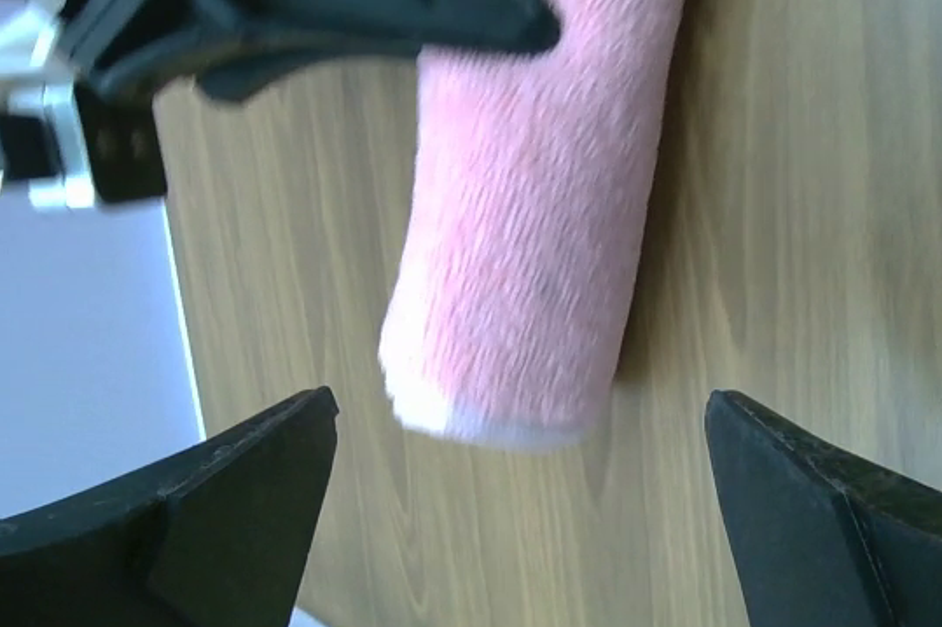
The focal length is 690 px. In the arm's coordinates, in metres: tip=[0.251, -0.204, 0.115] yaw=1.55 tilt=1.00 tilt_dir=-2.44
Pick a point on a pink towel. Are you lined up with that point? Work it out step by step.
Pink towel: pixel (535, 147)
Going straight down, the gripper lands at: (749, 335)
Error right in the image ≈ -0.034 m
Error up in the image ≈ 0.057 m
Image right, in the arm's axes = (cos(yaw), sin(yaw)) = (cos(1.55), sin(1.55)) = (0.021, 1.000)
Image up, in the arm's axes = (-sin(yaw), cos(yaw)) = (-1.000, 0.021)
Move = error right * image right + error up * image up = -0.034 * (0.021, 1.000) + 0.057 * (-1.000, 0.021) = (-0.058, -0.033) m
Target = tip + move = (0.251, -0.204) + (-0.058, -0.033) = (0.193, -0.237) m
Distance to move = sqrt((-0.058)^2 + (-0.033)^2) = 0.067 m
Lined up (within 0.02 m)? 0.067 >= 0.02, so no
